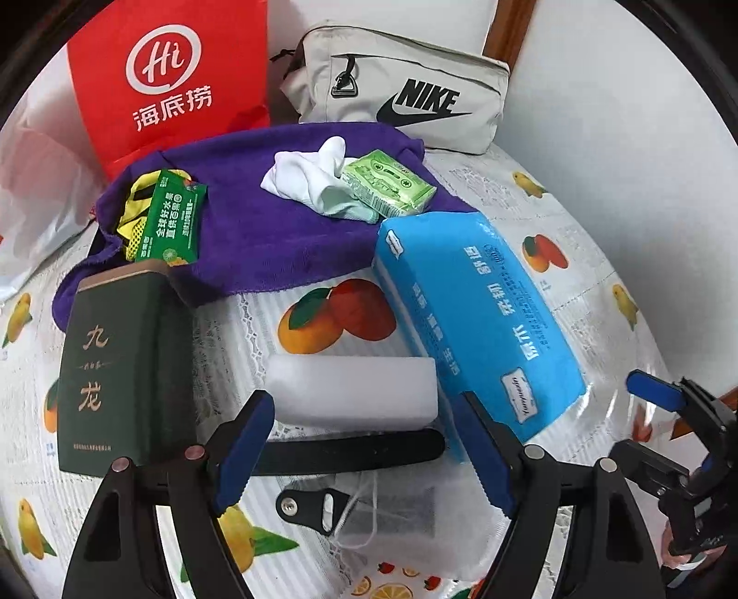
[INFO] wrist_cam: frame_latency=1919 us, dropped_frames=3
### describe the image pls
A gripper's black and blue fingers reach over a table with a fruit-patterned cloth, where a white block, a dark green box, a blue tissue-style pack, a purple cloth and some bags are laid out.

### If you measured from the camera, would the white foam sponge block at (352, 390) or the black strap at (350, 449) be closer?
The white foam sponge block is nearer the lens.

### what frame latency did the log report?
The log reported a frame latency of 1919 us.

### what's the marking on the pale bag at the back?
It has the word NIKE with a swoosh logo in black.

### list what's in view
There's a red bag, a Nike bag, a purple cloth, a white cloth, small green packs, a dark green box, a blue pack, a white block, a black strap, a clear plastic bag and gripper fingers on a fruit-print tablecloth.

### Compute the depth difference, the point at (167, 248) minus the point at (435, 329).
Roughly 3.0 cm farther from the camera.

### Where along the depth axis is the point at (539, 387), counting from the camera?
12.8 cm or so.

